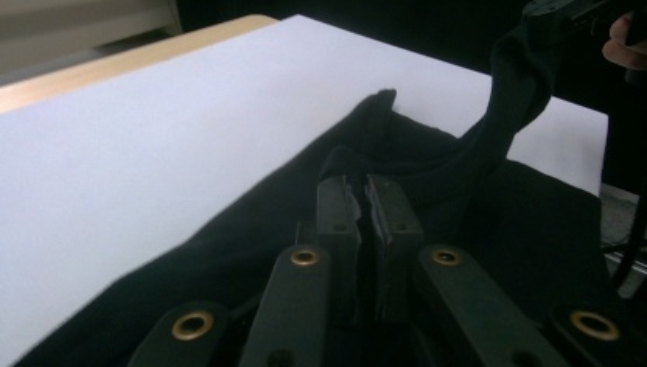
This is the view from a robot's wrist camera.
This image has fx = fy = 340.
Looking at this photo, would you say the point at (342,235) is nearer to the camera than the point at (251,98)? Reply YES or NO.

YES

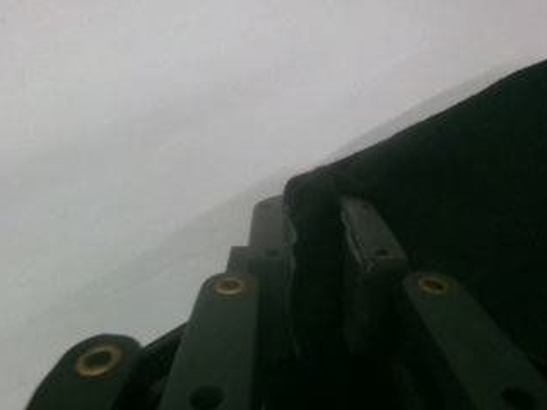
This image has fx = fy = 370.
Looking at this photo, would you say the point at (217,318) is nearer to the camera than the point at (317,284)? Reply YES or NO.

YES

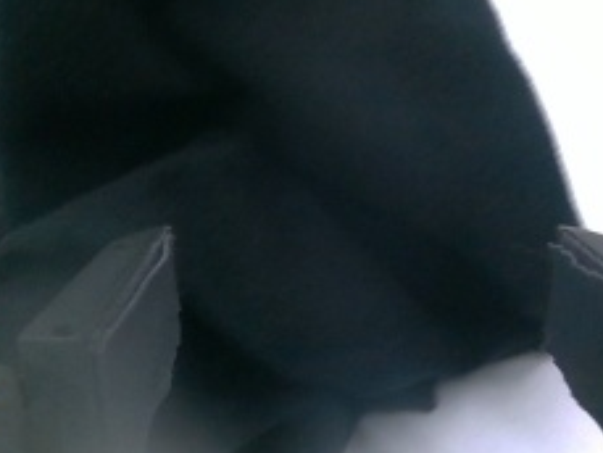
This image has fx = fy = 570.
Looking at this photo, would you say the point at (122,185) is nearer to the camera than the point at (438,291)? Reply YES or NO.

YES

